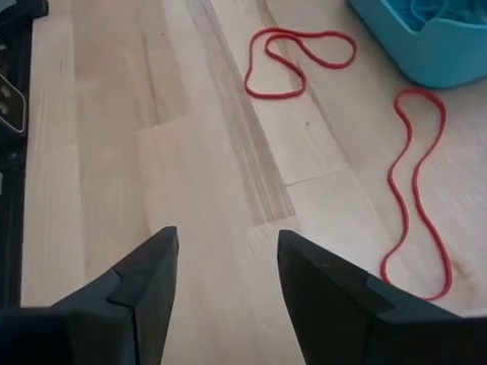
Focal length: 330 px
Query: Is the teal basket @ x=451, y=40 positioned less than 340 mm from the arm's fingertips?
Result: yes
